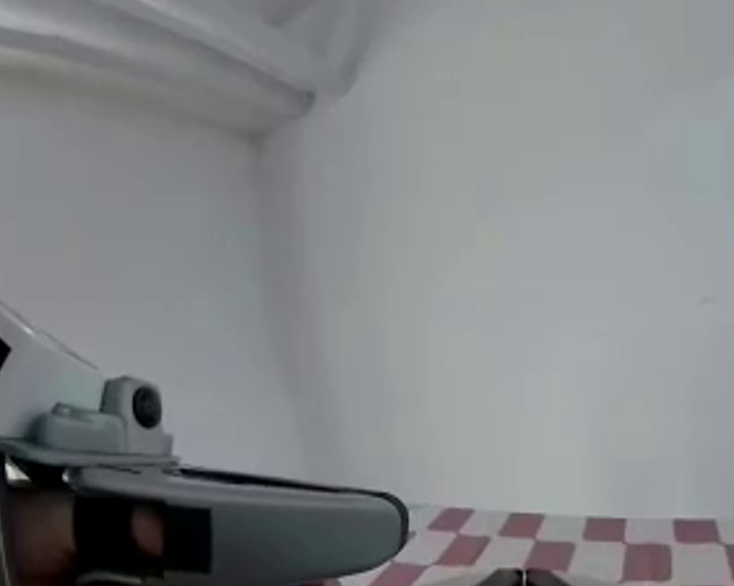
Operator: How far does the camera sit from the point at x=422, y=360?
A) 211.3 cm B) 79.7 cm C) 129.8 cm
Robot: C
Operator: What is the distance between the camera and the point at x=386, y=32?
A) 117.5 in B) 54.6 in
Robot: B
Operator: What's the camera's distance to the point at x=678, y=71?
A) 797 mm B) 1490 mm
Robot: A
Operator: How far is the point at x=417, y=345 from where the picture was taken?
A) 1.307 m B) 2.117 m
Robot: A
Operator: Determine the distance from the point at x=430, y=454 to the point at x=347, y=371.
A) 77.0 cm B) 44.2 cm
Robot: B
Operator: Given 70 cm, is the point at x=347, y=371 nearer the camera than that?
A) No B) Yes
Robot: A
